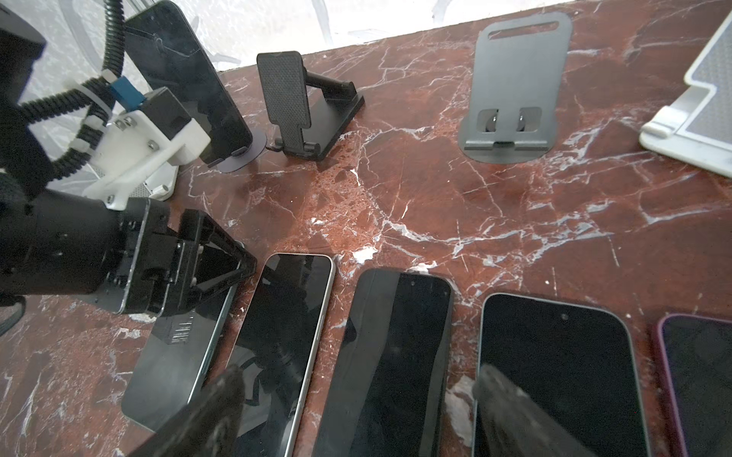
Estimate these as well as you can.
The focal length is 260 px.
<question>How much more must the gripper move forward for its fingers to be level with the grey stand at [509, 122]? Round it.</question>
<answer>Estimated 15 centimetres.</answer>
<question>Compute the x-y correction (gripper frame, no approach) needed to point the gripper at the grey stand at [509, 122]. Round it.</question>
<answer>The gripper should go 12 centimetres to the right and 7 centimetres up.</answer>
